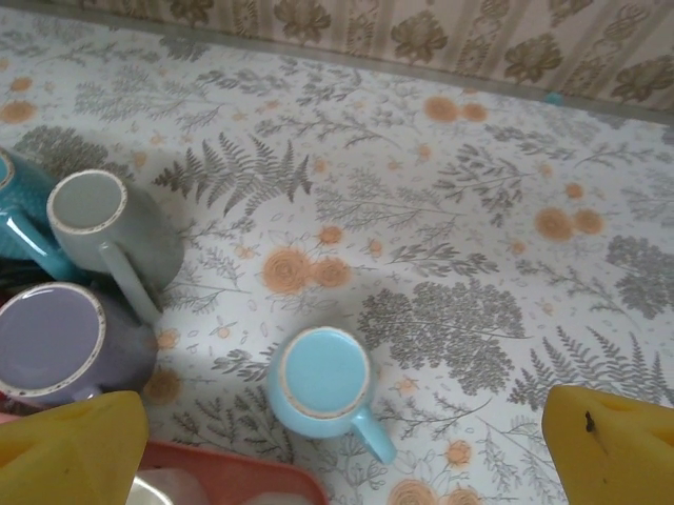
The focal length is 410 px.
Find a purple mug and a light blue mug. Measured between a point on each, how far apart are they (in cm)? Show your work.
Purple mug: pixel (47, 341), depth ≈ 26.0 cm
Light blue mug: pixel (321, 382), depth ≈ 24.9 cm
Gap in the image plane ≈ 17.7 cm
Depth gap = 26.0 - 24.9 = 1.1 cm
Total distance = sqrt(gap in the image plane^2 + depth gap^2) = sqrt(17.7^2 + 1.1^2) = 17.7 cm
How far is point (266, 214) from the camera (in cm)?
40.5
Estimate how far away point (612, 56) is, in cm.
47.8
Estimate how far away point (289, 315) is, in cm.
36.8
